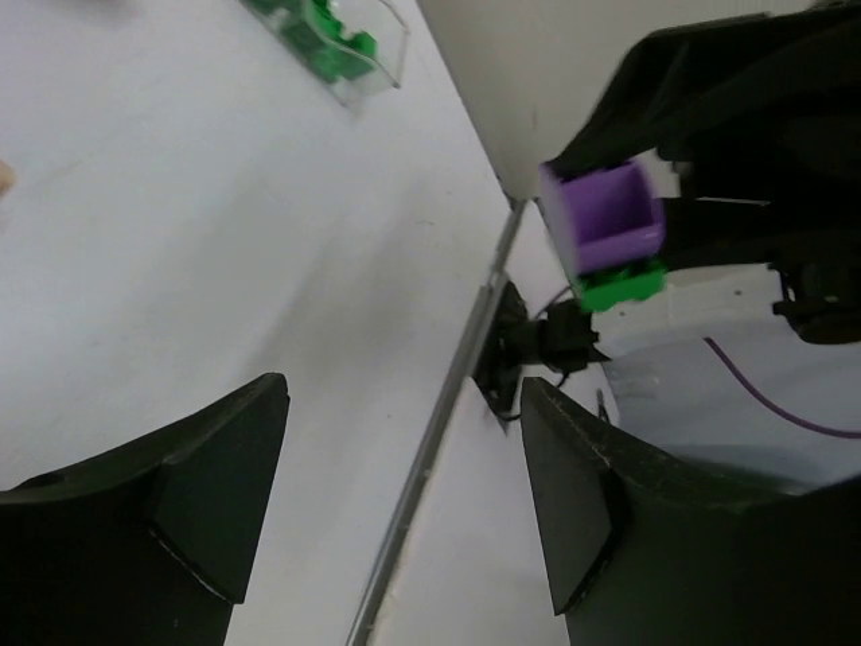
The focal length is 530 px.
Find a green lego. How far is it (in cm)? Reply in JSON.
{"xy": [608, 288], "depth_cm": 20.9}
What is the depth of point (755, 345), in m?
1.003
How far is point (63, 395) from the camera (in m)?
0.285
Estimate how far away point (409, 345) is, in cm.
56.2
